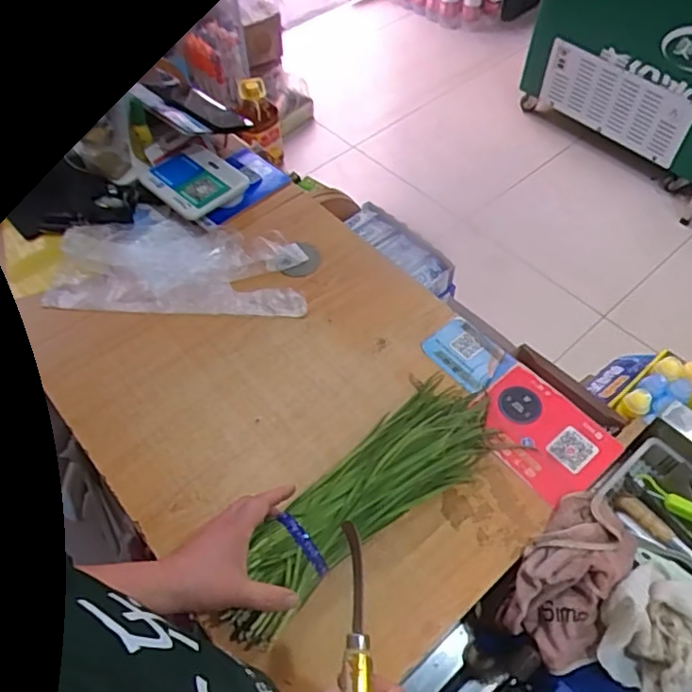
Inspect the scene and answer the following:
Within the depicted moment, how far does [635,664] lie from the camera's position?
0.615m

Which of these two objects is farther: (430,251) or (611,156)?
(611,156)

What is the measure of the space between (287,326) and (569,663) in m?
0.505

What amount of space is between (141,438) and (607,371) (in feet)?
2.519

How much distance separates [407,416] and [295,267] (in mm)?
298

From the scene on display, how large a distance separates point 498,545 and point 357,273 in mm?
413

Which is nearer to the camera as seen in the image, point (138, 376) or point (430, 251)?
point (138, 376)

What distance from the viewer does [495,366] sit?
76.1 centimetres

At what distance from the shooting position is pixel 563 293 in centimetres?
204.4

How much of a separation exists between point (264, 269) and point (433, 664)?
54.7cm

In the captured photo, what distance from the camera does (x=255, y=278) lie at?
0.843 meters

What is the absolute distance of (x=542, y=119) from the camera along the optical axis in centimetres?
253.7

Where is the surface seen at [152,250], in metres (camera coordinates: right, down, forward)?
(-0.285, -0.141, 0.876)

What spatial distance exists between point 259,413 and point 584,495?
0.384 meters

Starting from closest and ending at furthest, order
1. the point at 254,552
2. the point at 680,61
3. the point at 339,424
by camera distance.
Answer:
1. the point at 254,552
2. the point at 339,424
3. the point at 680,61

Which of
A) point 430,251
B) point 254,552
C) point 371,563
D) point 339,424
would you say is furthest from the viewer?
point 430,251

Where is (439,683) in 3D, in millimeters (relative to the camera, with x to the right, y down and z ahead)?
(104, 372, 658)

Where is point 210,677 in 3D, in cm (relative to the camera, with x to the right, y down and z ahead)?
(-7.9, 19.3, 34.6)

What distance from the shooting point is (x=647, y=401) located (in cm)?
87.9

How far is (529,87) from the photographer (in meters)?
2.534

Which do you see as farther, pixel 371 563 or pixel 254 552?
pixel 371 563

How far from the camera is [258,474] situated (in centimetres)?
68.4

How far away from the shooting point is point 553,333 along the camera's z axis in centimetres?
189.7
